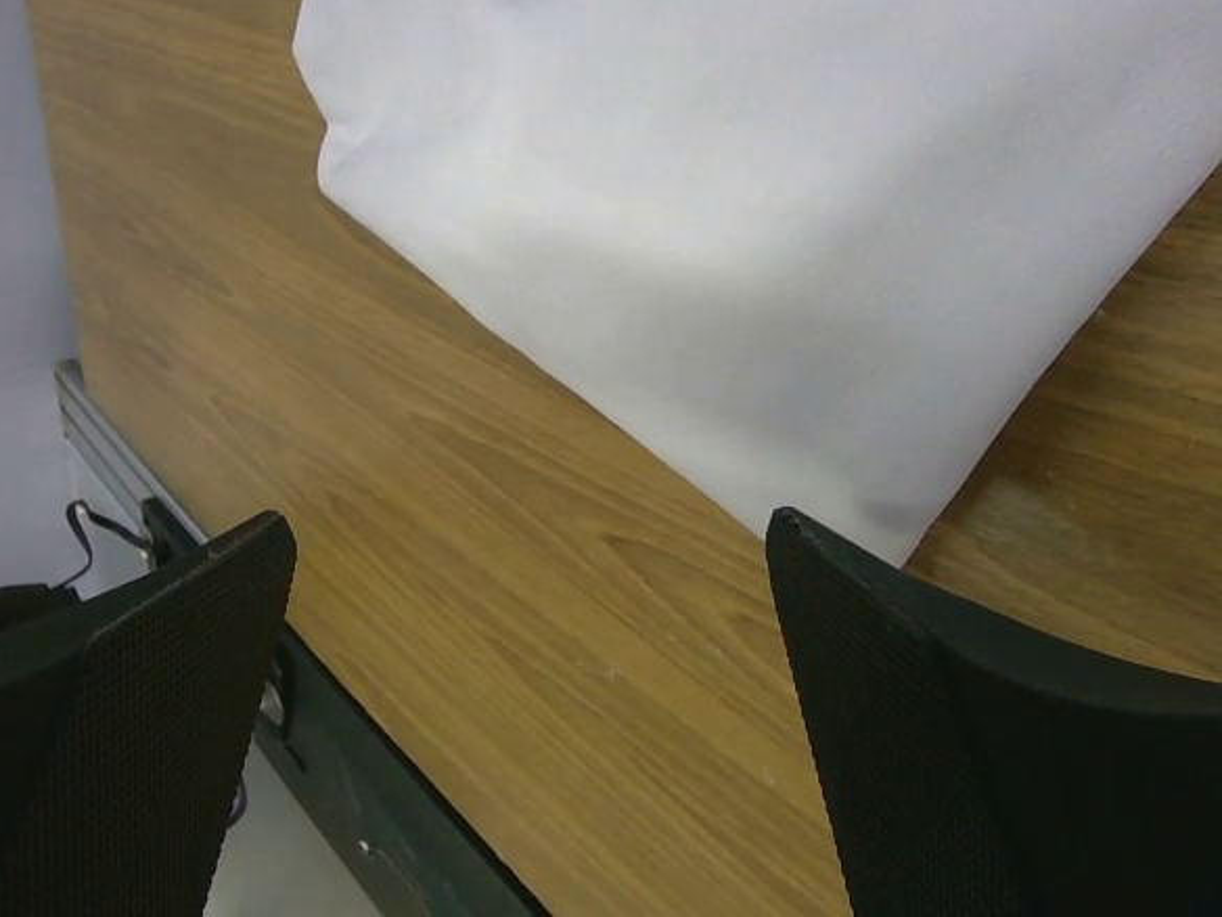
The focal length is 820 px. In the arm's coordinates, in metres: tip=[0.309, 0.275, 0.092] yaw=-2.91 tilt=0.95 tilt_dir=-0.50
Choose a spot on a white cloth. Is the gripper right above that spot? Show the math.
White cloth: at (791, 183)
Going straight down, the gripper lands at: (687, 461)
Gap right in the picture ≈ 0.025 m
Gap up in the picture ≈ 0.060 m
Picture right, in the arm's axes = (cos(yaw), sin(yaw)) = (cos(-2.91), sin(-2.91)) = (-0.973, -0.230)
Picture up, in the arm's axes = (-sin(yaw), cos(yaw)) = (0.230, -0.973)
Move = gap right × picture right + gap up × picture up = 0.025 × (-0.973, -0.230) + 0.060 × (0.230, -0.973) = (-0.011, -0.064) m
New position = tip + move = (0.309, 0.275) + (-0.011, -0.064) = (0.298, 0.211) m
Length of the move = √((-0.011)² + (-0.064)²) = 0.065 m
Lined up (within 0.02 m)? 0.065 ≥ 0.02, so no
